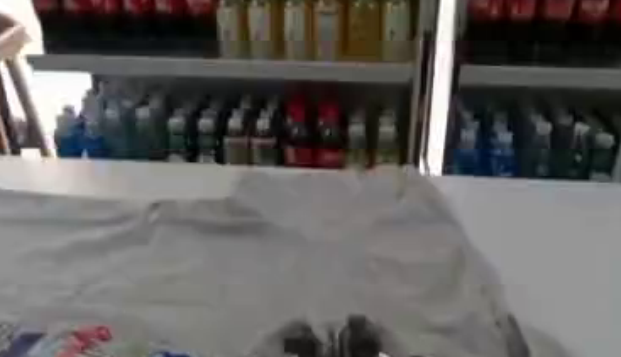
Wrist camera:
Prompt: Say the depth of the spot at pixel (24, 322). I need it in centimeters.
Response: Approximately 34 cm

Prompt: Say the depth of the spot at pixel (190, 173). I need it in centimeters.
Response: Approximately 55 cm

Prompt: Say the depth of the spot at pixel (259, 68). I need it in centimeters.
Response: Approximately 125 cm

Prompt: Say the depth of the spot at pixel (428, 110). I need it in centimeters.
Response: Approximately 113 cm

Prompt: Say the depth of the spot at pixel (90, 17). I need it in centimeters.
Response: Approximately 129 cm

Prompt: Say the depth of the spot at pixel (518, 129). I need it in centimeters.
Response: Approximately 131 cm

